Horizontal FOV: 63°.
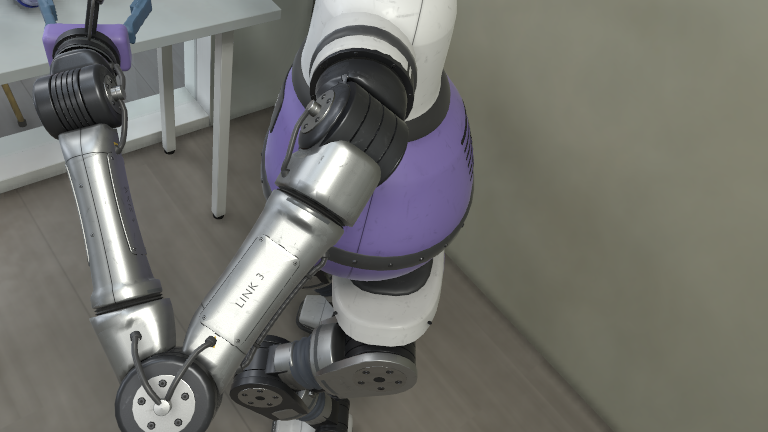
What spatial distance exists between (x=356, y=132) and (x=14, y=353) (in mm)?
1306

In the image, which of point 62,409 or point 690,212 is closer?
point 690,212

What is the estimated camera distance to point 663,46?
1232 mm

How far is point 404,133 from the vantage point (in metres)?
0.68

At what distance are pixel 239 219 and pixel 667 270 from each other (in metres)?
1.21

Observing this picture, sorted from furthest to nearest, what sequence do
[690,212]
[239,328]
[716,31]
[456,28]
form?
1. [456,28]
2. [690,212]
3. [716,31]
4. [239,328]

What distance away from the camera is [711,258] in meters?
1.32

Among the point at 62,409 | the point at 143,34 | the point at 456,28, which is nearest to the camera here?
the point at 143,34

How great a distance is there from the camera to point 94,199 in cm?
62.2

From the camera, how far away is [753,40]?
1.11 metres

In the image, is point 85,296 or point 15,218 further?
point 15,218

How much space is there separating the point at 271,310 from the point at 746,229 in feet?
3.38

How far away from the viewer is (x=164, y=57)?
1760 millimetres

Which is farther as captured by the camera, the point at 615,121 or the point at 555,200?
the point at 555,200

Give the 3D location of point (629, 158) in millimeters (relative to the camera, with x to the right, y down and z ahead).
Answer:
(542, -127, 1384)

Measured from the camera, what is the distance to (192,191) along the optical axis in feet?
6.45

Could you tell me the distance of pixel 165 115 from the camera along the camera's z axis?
191.4 cm

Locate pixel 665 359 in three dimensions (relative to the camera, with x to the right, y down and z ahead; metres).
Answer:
(0.680, 0.347, 1.514)

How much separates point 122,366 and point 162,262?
122.5 cm

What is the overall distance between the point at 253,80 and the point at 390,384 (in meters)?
1.32

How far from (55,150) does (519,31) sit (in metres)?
1.39

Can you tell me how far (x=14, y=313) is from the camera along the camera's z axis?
1587 mm

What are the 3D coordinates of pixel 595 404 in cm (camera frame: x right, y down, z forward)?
(59.4, 52.9, 175.9)
